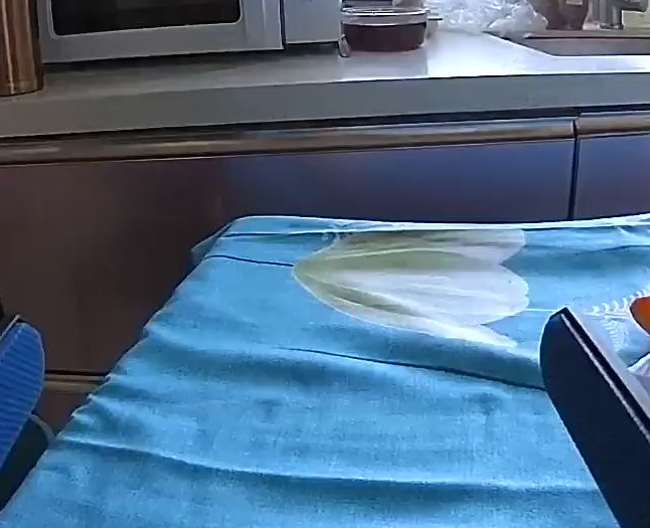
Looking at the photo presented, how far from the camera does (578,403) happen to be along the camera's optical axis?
0.313ft

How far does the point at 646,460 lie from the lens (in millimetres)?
75

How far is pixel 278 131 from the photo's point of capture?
0.641 m

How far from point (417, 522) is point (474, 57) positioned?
643 mm

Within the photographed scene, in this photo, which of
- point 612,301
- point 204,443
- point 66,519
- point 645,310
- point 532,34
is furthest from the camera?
point 532,34

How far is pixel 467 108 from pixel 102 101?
39.4 centimetres

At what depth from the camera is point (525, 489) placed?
237 millimetres

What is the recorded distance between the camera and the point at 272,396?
0.302 metres

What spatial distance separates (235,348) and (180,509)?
0.117m

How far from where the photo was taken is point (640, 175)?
68.7 centimetres

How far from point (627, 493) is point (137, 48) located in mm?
804

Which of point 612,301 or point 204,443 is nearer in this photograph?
point 204,443

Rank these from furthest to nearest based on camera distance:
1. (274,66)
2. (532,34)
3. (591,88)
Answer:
(532,34) > (274,66) > (591,88)

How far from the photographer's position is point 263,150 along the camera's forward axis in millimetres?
644

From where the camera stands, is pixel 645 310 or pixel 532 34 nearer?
pixel 645 310

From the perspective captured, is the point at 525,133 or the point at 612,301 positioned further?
the point at 525,133

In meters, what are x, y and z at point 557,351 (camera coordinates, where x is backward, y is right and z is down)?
(-0.102, 0.040, 0.016)

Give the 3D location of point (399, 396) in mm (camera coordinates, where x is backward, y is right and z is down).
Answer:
(-298, 36, 66)

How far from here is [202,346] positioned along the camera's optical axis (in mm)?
336

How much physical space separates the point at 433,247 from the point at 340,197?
25.4cm

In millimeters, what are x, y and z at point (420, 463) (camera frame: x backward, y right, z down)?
(-257, 41, 87)

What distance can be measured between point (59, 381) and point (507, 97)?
0.658 metres

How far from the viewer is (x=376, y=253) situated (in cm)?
43.3
